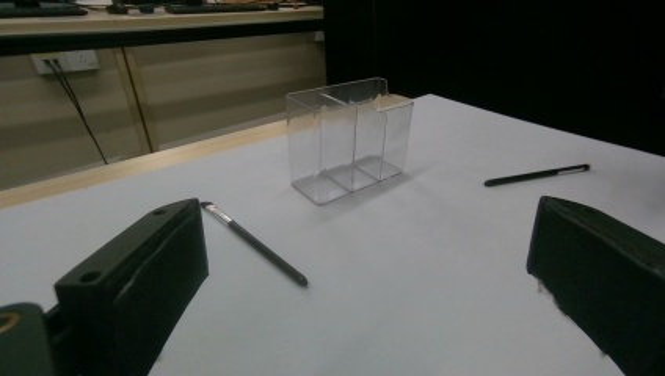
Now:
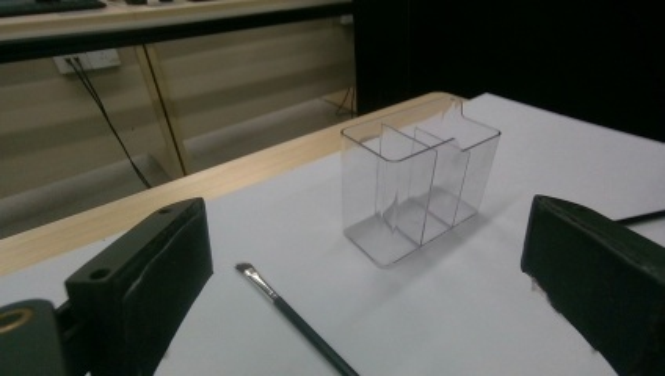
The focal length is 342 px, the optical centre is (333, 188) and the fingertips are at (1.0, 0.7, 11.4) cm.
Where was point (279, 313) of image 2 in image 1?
[232, 232]
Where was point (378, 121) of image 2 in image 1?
[317, 91]
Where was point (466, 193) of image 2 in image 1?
[389, 154]
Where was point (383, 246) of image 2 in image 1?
[320, 190]
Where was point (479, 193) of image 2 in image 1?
[401, 155]
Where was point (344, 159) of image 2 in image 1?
[288, 120]
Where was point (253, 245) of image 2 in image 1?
[214, 191]
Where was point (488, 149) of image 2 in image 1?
[404, 115]
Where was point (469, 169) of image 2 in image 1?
[388, 131]
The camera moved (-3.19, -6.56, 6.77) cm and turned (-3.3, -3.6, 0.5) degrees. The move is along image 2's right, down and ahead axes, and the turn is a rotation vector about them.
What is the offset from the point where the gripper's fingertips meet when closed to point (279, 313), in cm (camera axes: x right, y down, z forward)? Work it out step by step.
Match in image 1: (232, 232)
Lens distortion: small
With the camera's turn undone = (232, 232) rotated by (3.3, 3.6, -0.5) degrees = (256, 212)
Disparity in y = 212 − 313 = -101 px
Pixels from centre = 212 − 188 = 24 px
Depth = (focal length × move down − pixels from centre × move ahead) / disparity = (342 × (-6.56) − 24 × 6.77) / (-101) = (-2243.52 − 162.48) / (-101) = -2406 / (-101) = 23.8 cm
Right of the camera = (x − centre x) × depth / focal length = (279 − 333) × 23.8 / 342 = -3.8 cm
Down from the camera = (y − centre y) × depth / focal length = (313 − 188) × 23.8 / 342 = 8.7 cm
Offset = (right, down, depth) − fingertips = (-3.8, 8.7, 23.8) − (1.0, 0.7, 11.4) = (-4.8, 8.0, 12.4) cm
Between the fingers? no
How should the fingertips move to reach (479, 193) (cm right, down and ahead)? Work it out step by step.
Match in image 1: (401, 155)
Lens distortion: small
With the camera's turn undone = (401, 155) rotated by (3.3, 3.6, -0.5) degrees = (424, 134)
Disparity in y = 134 − 193 = -59 px
Pixels from centre = 134 − 188 = -54 px
Depth = (focal length × move down − pixels from centre × move ahead) / disparity = (342 × (-6.56) − (-54) × 6.77) / (-59) = (-2243.52 − (-365.58)) / (-59) = -1877.94 / (-59) = 31.8 cm
Right of the camera = (x − centre x) × depth / focal length = (479 − 333) × 31.8 / 342 = 13.6 cm
Down from the camera = (y − centre y) × depth / focal length = (193 − 188) × 31.8 / 342 = 0.5 cm
Offset = (right, down, depth) − fingertips = (13.6, 0.5, 31.8) − (1.0, 0.7, 11.4) = (12.6, -0.2, 20.4) cm
Between the fingers? no
